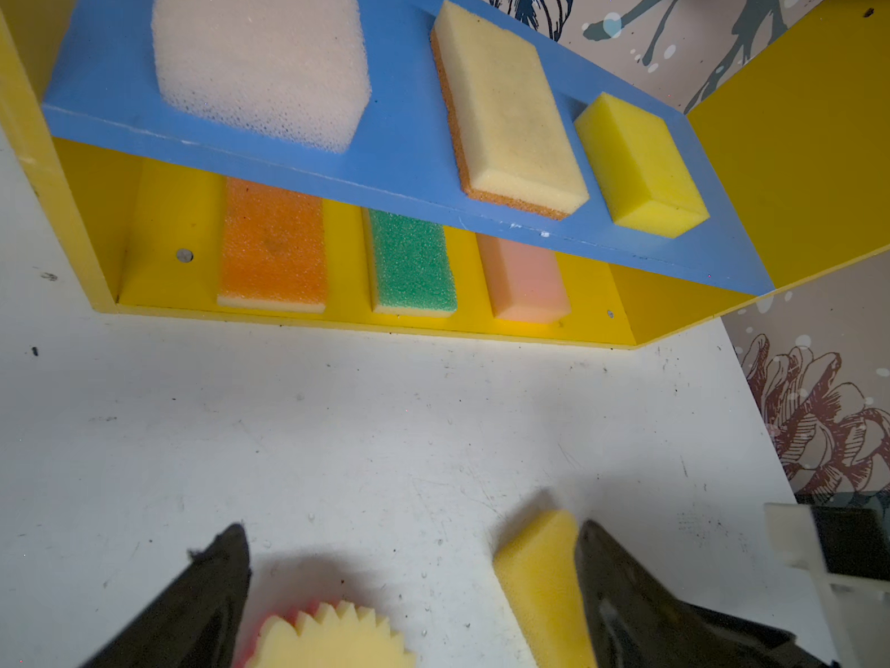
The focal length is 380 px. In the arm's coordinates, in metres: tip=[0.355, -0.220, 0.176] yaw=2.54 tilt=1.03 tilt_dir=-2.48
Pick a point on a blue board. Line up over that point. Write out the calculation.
Blue board: pixel (396, 172)
Going straight down, the gripper lands at: (280, 541)
Gap right in the picture ≈ 0.004 m
Gap up in the picture ≈ 0.140 m
Picture right, in the arm's axes = (cos(yaw), sin(yaw)) = (cos(2.54), sin(2.54)) = (-0.824, 0.566)
Picture up, in the arm's axes = (-sin(yaw), cos(yaw)) = (-0.566, -0.824)
Move = gap right · picture right + gap up · picture up = 0.004 · (-0.824, 0.566) + 0.140 · (-0.566, -0.824) = (-0.083, -0.113) m
Goal = tip + move = (0.355, -0.220) + (-0.083, -0.113) = (0.272, -0.333) m
Distance to move = √((-0.083)² + (-0.113)²) = 0.140 m
Lined up before moving (within 0.02 m)? 0.140 ≥ 0.02, so no
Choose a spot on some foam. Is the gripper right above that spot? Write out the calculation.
Foam: pixel (260, 57)
Going straight down, the gripper lands at: (280, 541)
Gap right in the picture ≈ -0.059 m
Gap up in the picture ≈ 0.137 m
Picture right, in the arm's axes = (cos(yaw), sin(yaw)) = (cos(2.54), sin(2.54)) = (-0.824, 0.566)
Picture up, in the arm's axes = (-sin(yaw), cos(yaw)) = (-0.566, -0.824)
Move = gap right · picture right + gap up · picture up = -0.059 · (-0.824, 0.566) + 0.137 · (-0.566, -0.824) = (-0.029, -0.146) m
Goal = tip + move = (0.355, -0.220) + (-0.029, -0.146) = (0.326, -0.366) m
Distance to move = √((-0.029)² + (-0.146)²) = 0.149 m
Lined up (within 0.02 m)? 0.149 ≥ 0.02, so no
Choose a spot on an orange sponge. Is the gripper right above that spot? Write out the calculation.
Orange sponge: pixel (272, 245)
Going straight down, the gripper lands at: (280, 541)
Gap right in the picture ≈ -0.038 m
Gap up in the picture ≈ 0.165 m
Picture right, in the arm's axes = (cos(yaw), sin(yaw)) = (cos(2.54), sin(2.54)) = (-0.824, 0.566)
Picture up, in the arm's axes = (-sin(yaw), cos(yaw)) = (-0.566, -0.824)
Move = gap right · picture right + gap up · picture up = -0.038 · (-0.824, 0.566) + 0.165 · (-0.566, -0.824) = (-0.062, -0.157) m
Goal = tip + move = (0.355, -0.220) + (-0.062, -0.157) = (0.293, -0.377) m
Distance to move = √((-0.062)² + (-0.157)²) = 0.169 m
Lined up (within 0.02 m)? 0.169 ≥ 0.02, so no
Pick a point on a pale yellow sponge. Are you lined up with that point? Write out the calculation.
Pale yellow sponge: pixel (640, 170)
Going straight down, the gripper lands at: (280, 541)
Gap right in the picture ≈ 0.156 m
Gap up in the picture ≈ 0.187 m
Picture right, in the arm's axes = (cos(yaw), sin(yaw)) = (cos(2.54), sin(2.54)) = (-0.824, 0.566)
Picture up, in the arm's axes = (-sin(yaw), cos(yaw)) = (-0.566, -0.824)
Move = gap right · picture right + gap up · picture up = 0.156 · (-0.824, 0.566) + 0.187 · (-0.566, -0.824) = (-0.234, -0.066) m
Goal = tip + move = (0.355, -0.220) + (-0.234, -0.066) = (0.121, -0.286) m
Distance to move = √((-0.234)² + (-0.066)²) = 0.243 m
Lined up (within 0.02 m)? 0.243 ≥ 0.02, so no
